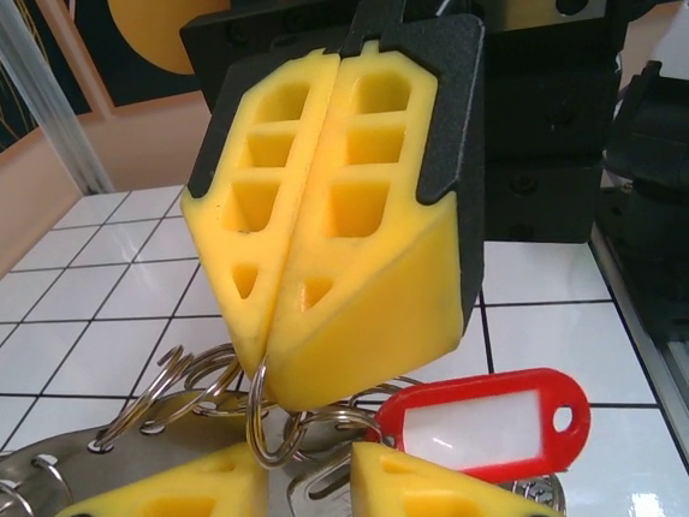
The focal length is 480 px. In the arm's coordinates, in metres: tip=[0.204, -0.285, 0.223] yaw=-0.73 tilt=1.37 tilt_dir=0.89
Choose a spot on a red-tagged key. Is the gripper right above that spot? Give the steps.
Red-tagged key: pixel (503, 427)
Spot straight below the gripper: (309, 464)
Gap right in the picture ≈ 0.039 m
Gap up in the picture ≈ 0.007 m
Picture right, in the arm's axes = (cos(yaw), sin(yaw)) = (cos(-0.73), sin(-0.73)) = (0.745, -0.667)
Picture up, in the arm's axes = (-sin(yaw), cos(yaw)) = (0.667, 0.745)
Move = gap right × picture right + gap up × picture up = 0.039 × (0.745, -0.667) + 0.007 × (0.667, 0.745) = (0.034, -0.021) m
Goal = tip + move = (0.204, -0.285) + (0.034, -0.021) = (0.238, -0.306) m
Length of the move = √(0.034² + (-0.021)²) = 0.040 m
Lined up (within 0.02 m)? 0.040 ≥ 0.02, so no
